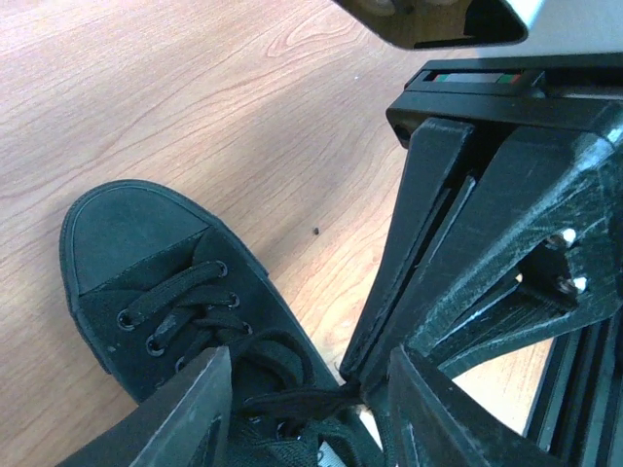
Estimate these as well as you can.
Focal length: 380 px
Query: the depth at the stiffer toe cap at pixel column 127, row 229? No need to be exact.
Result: ~18 cm
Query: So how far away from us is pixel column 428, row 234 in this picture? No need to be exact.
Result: ~10 cm
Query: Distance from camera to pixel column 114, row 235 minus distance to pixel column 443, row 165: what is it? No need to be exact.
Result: ~7 cm
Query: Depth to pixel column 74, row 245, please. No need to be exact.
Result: ~17 cm
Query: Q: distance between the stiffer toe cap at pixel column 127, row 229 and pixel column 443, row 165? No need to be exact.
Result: ~14 cm
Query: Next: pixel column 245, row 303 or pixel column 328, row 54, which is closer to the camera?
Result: pixel column 245, row 303
